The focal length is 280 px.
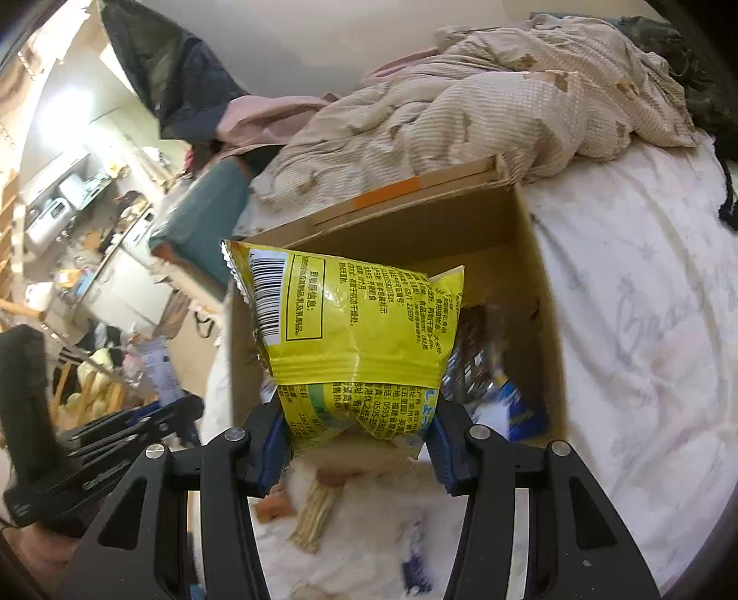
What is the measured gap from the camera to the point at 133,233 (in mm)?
2034

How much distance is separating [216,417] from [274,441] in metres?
0.406

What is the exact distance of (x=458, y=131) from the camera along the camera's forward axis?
0.340 metres

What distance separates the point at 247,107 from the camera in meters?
0.741

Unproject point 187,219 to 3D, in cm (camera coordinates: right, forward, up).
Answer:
(-39.2, 54.9, 20.3)

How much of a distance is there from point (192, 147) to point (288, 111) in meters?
0.367

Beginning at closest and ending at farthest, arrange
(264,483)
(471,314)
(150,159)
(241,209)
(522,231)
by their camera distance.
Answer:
(264,483), (522,231), (471,314), (241,209), (150,159)

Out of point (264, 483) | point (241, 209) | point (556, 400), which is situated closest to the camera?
point (264, 483)

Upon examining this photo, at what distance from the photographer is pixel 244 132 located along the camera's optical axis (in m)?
0.771

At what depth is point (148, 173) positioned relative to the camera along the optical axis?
2.146 metres

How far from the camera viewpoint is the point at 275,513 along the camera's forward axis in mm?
250

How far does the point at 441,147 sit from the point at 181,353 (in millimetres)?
1928

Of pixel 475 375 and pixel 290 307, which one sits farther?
pixel 475 375

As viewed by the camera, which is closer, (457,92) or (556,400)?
(556,400)

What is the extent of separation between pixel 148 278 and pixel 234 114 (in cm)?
215.4

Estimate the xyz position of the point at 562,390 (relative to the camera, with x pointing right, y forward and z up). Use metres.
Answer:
(0.116, 0.126, -0.047)

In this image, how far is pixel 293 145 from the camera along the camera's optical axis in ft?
2.128

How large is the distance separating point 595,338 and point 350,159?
55.4cm

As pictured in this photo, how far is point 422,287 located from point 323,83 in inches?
63.43

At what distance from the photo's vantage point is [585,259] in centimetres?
23.0

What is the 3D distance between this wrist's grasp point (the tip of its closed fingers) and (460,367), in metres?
0.108

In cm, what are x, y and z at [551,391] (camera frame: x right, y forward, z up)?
(13.3, 15.6, -5.7)

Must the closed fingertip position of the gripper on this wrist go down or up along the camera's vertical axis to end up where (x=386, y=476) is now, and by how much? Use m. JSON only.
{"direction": "down", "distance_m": 0.123}

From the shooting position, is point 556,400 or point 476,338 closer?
point 556,400

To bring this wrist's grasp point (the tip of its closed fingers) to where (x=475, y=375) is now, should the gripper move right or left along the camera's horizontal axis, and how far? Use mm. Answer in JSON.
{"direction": "right", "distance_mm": 84}

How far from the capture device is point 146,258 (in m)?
2.145

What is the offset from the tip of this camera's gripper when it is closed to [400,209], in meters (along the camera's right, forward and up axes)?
(0.030, 0.068, 0.107)
